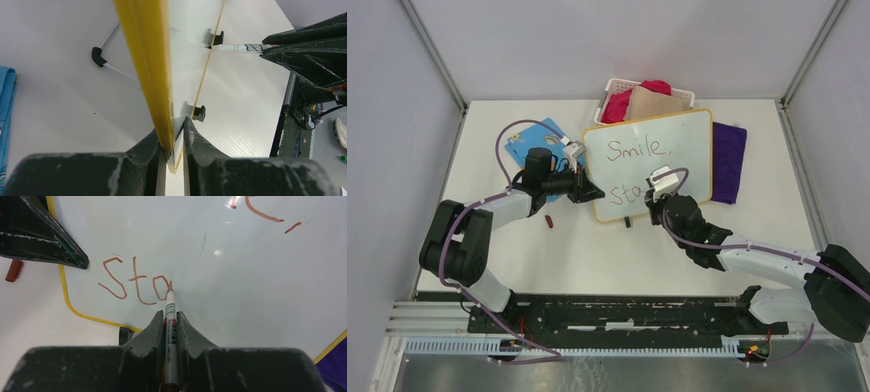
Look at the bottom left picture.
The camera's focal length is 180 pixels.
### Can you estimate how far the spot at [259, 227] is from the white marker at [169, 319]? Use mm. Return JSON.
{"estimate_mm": 128}

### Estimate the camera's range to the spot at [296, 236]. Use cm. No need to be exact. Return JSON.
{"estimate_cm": 17}

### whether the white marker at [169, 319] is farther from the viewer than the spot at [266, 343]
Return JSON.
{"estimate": false}

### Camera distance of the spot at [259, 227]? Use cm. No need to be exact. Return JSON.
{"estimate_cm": 17}

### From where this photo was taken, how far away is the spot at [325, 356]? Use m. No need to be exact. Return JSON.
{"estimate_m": 0.26}

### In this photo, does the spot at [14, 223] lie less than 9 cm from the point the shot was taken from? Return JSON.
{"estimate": false}

